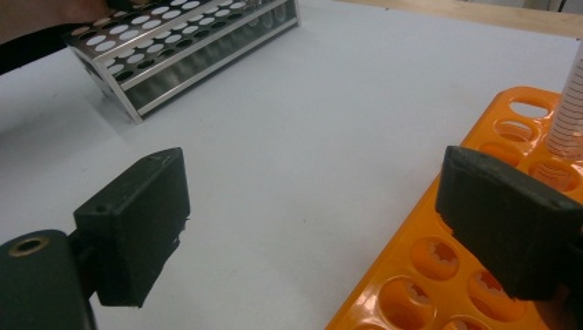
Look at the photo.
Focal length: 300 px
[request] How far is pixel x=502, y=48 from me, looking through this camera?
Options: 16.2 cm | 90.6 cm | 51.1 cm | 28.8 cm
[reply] 28.8 cm
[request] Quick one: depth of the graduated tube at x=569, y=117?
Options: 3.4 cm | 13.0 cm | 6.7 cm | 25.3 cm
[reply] 13.0 cm
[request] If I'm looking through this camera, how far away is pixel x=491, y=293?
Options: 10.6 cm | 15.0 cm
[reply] 10.6 cm
